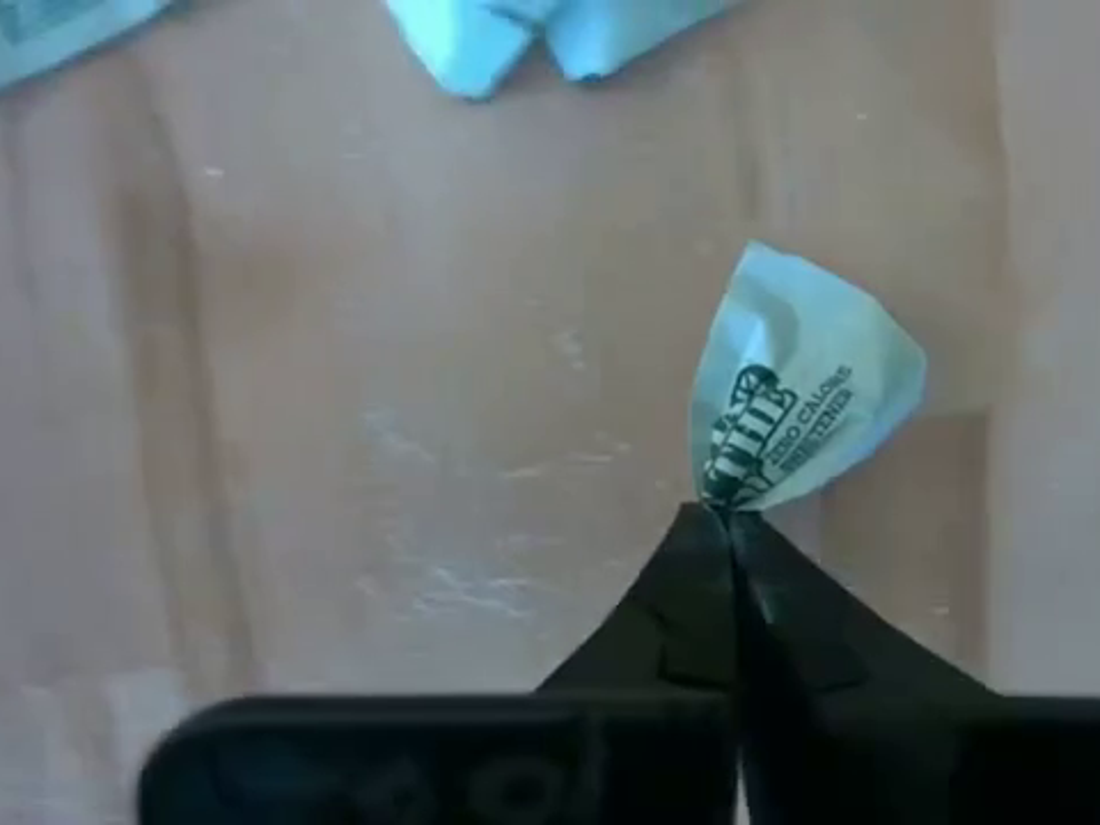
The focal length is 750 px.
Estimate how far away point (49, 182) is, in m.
0.096
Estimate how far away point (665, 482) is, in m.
0.112
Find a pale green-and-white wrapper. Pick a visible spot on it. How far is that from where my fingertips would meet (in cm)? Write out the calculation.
Where the fingertips would meet: at (729, 549), depth ≈ 11.0 cm
Pale green-and-white wrapper: at (810, 374), depth ≈ 10.5 cm
Ahead = object depth - fingertip depth = 10.5 - 11.0 = -0.5 cm
Right of the fingertips ≈ 1.1 cm
Down from the fingertips ≈ -2.5 cm
Distance = √(ahead² + right² + down²) = √((-0.5)² + 1.1² + (-2.5)²) = 2.8 cm
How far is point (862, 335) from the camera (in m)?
0.107
